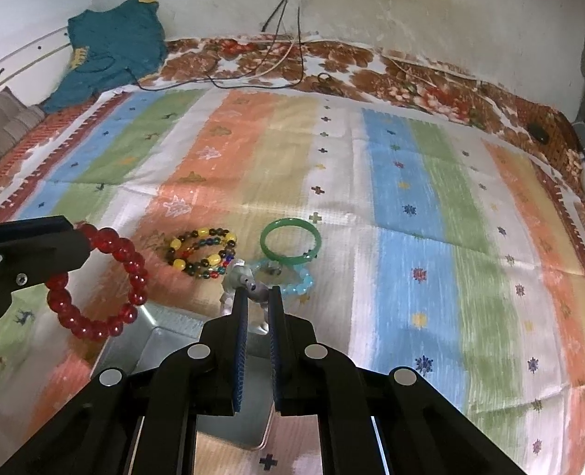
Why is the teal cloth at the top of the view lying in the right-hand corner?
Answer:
It isn't in the right-hand corner; the teal cloth is towards the top left.
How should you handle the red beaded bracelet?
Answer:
Grip it gently and don't stretch it
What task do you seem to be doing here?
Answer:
Moving bracelets into or out of a container
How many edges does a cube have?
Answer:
A cube has twelve edges.
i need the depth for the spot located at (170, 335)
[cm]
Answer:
25.0
